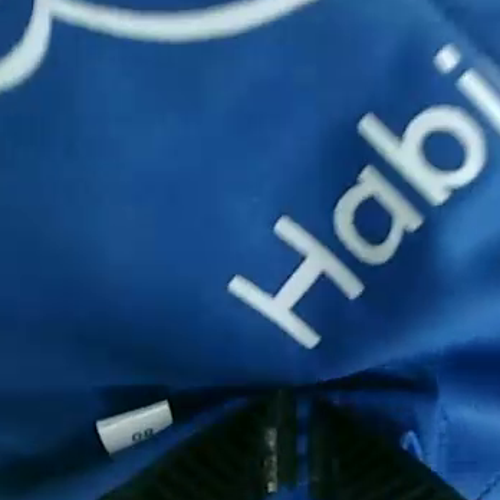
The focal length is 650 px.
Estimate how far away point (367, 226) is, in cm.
11.3
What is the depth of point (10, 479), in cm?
13.7
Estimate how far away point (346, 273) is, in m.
0.117
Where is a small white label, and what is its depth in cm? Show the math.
Pixel: (132, 430)
Endpoints: (99, 439), (171, 415)
Size in the image = √((171 - 99)² + (439 - 415)²) = 76 px
Actual size ≈ 1.6 cm
Distance = focal length × actual size / size in the image = 650 × 1.6 / 76 = 13.7 cm
